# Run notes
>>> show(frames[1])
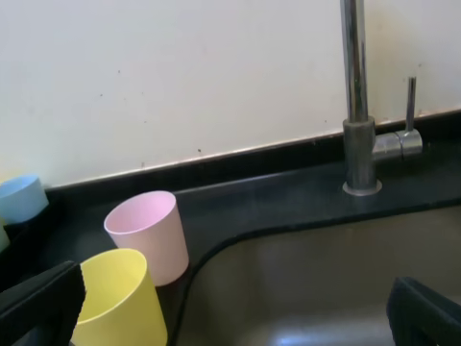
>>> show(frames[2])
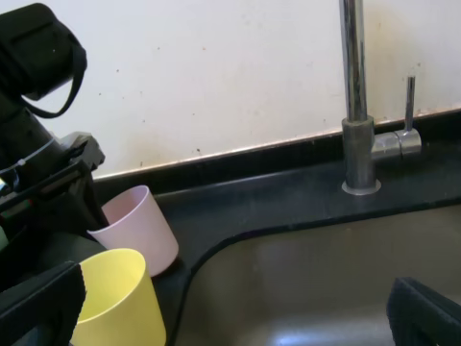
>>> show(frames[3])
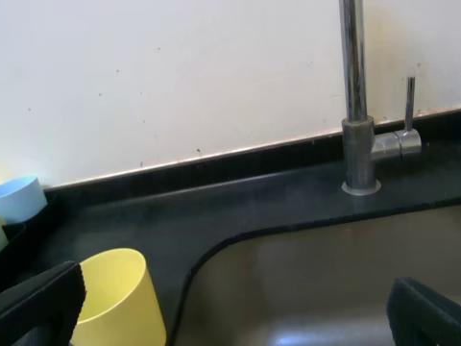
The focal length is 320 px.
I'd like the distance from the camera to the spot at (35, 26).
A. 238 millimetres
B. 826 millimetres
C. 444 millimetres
C.
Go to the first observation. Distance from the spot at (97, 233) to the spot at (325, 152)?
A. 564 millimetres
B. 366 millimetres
B.
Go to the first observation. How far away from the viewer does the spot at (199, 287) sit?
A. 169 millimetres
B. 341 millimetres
B.
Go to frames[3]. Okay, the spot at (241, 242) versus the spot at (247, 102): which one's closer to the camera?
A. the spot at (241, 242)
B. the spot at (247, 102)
A.
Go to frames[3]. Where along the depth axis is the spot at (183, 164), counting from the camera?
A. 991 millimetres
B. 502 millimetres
B.
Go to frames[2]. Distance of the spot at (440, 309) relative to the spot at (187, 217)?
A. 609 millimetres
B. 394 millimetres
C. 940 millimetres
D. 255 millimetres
B.
